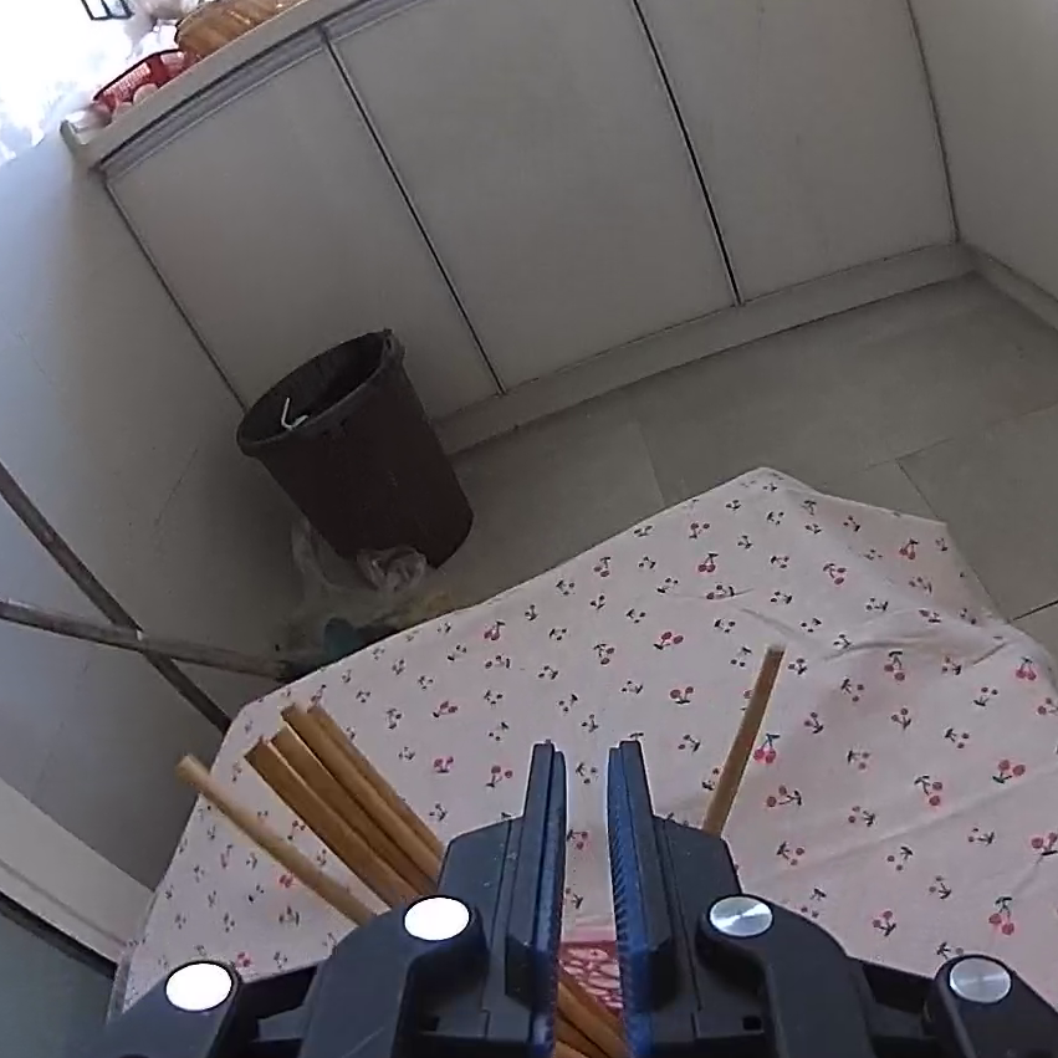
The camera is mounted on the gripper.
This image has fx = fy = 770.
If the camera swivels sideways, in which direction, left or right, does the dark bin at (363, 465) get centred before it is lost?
Left
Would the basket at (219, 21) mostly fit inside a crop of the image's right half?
No
